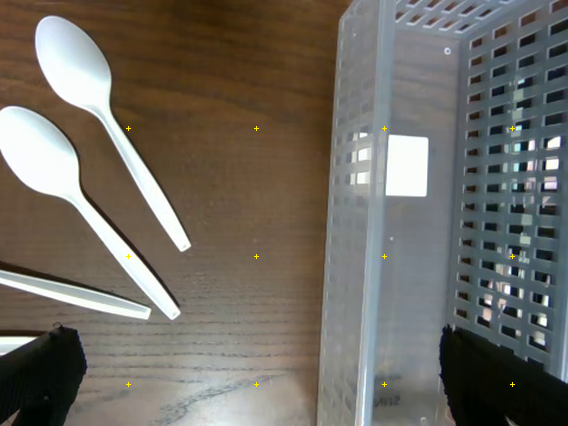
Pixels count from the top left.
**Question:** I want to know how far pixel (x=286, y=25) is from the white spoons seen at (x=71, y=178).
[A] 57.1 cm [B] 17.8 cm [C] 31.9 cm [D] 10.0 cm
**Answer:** B

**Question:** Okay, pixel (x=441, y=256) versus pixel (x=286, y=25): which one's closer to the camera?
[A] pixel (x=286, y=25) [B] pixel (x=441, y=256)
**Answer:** A

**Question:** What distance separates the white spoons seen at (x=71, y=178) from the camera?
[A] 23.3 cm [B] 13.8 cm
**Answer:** A

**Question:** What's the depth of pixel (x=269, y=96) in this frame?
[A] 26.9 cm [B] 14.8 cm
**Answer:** A

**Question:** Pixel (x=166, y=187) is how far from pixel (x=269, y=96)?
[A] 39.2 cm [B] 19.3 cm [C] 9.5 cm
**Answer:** C

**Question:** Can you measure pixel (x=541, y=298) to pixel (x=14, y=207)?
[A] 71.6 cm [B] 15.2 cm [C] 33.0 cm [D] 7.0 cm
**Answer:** C

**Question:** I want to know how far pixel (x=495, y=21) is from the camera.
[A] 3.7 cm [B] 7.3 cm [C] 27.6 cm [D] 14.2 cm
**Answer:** C

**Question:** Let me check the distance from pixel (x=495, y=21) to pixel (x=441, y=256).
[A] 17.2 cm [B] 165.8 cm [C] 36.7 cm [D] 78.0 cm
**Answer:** A

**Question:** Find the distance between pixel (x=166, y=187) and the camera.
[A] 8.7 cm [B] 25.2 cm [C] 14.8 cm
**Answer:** B

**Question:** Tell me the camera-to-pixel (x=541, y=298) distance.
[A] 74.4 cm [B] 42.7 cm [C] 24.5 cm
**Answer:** C

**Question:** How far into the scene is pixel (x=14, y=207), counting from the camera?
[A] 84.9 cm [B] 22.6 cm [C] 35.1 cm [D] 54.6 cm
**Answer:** B

